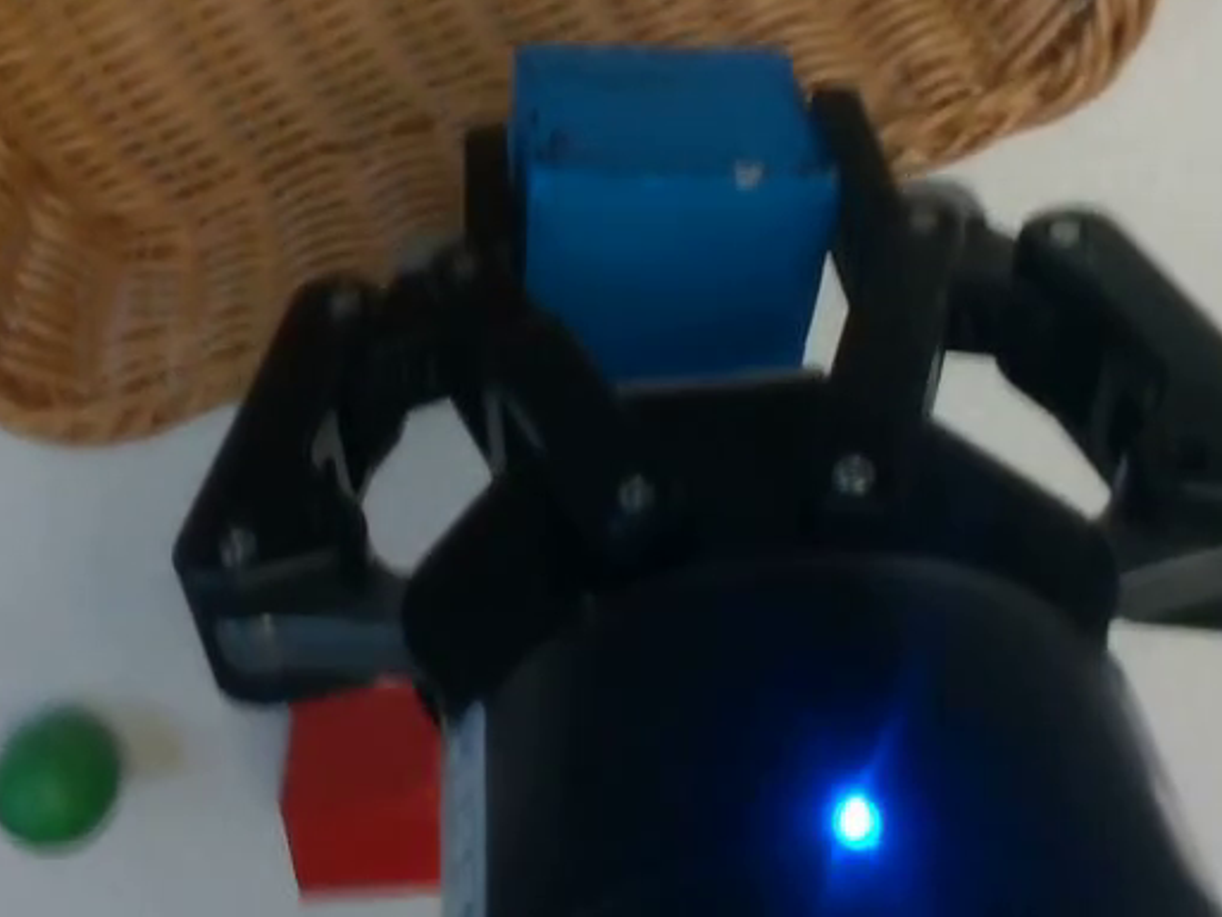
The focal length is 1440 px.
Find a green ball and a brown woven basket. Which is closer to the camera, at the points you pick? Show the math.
Green ball: at (55, 775), depth ≈ 47.3 cm
Brown woven basket: at (103, 58), depth ≈ 35.5 cm
Comparison: 35.5 < 47.3
Closer: brown woven basket
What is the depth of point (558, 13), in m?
0.35
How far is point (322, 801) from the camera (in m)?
0.46
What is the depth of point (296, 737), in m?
0.48
